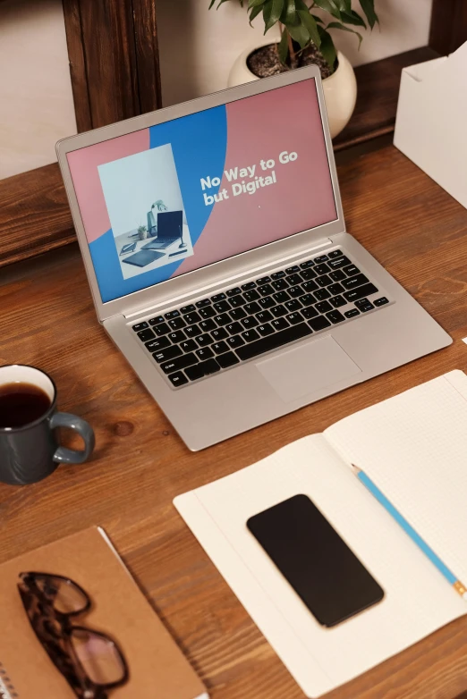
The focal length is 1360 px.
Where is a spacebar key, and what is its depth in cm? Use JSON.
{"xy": [273, 341], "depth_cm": 159.0}
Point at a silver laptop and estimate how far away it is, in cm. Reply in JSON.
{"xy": [234, 259], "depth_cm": 165.5}
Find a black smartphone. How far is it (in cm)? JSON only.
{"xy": [315, 560], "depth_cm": 140.2}
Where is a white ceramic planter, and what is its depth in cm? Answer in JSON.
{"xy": [331, 87], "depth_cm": 178.1}
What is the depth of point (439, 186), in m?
1.850
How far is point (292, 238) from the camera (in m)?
1.683
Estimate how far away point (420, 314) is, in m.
1.638
